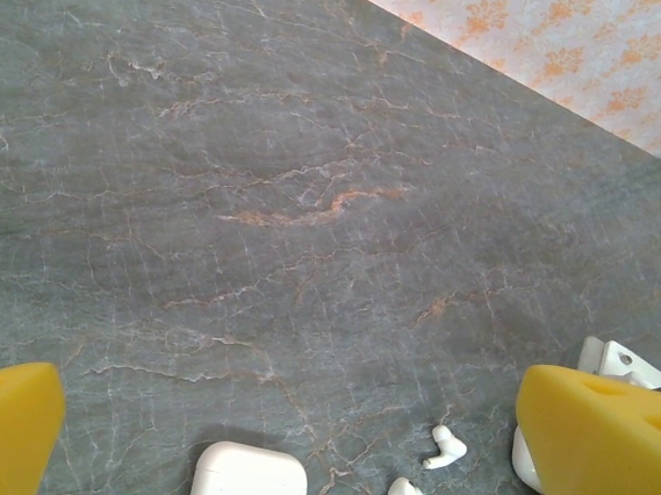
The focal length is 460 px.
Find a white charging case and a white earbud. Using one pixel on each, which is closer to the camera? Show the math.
White charging case: pixel (231, 468), depth ≈ 21.9 cm
White earbud: pixel (453, 449), depth ≈ 29.4 cm
Depths: 21.9 < 29.4
Closer: white charging case
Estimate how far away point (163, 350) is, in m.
0.247
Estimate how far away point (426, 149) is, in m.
0.437
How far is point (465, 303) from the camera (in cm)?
37.4
